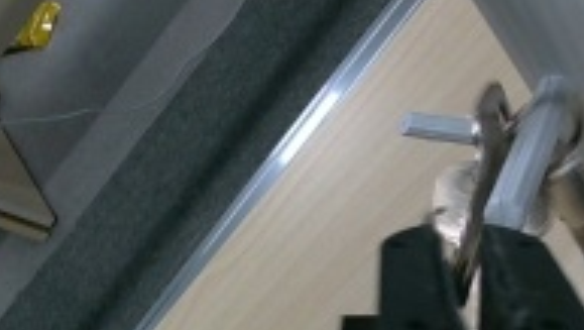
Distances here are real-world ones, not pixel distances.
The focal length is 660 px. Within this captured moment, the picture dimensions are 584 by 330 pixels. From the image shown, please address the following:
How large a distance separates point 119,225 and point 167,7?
1.829 ft

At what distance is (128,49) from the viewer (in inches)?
68.76

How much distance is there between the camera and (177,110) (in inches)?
60.80

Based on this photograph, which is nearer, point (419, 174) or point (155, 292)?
point (419, 174)

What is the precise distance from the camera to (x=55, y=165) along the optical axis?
175.1cm

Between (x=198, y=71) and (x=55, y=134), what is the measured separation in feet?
1.571

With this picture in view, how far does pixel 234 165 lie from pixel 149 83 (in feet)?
1.275

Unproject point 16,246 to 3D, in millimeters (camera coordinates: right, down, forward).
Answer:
(-661, 207, 1720)

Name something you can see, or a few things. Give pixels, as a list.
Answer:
- metal key (488, 155)

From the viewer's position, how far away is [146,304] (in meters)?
1.380

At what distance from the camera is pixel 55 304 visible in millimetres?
1547

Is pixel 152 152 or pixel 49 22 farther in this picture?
pixel 49 22

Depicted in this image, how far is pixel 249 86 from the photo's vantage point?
1.438 m

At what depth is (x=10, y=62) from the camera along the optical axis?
2.081m

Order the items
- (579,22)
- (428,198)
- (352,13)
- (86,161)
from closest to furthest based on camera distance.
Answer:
(579,22)
(428,198)
(352,13)
(86,161)

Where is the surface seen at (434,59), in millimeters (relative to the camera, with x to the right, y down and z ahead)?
(87, -64, 398)

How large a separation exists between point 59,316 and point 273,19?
806mm

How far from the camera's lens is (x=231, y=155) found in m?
1.391
